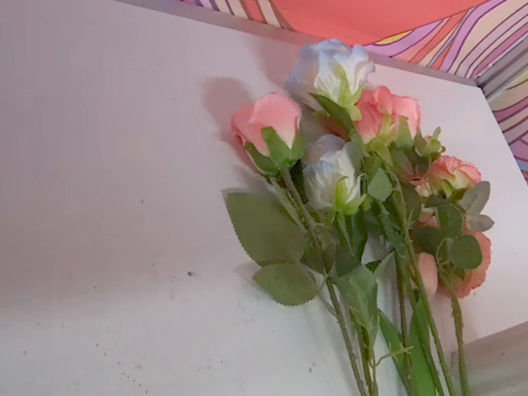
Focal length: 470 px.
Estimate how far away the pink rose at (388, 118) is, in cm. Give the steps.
True size ≈ 5.4 cm
Edge pixels: (388, 89), (388, 142)
Size in the image = 142 - 89 = 53 px
Distance = focal length · true size / size in the image = 470 · 5.4 / 53 = 47.9 cm
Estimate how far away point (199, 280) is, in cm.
32.0
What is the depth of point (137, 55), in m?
0.37
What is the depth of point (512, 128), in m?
0.77
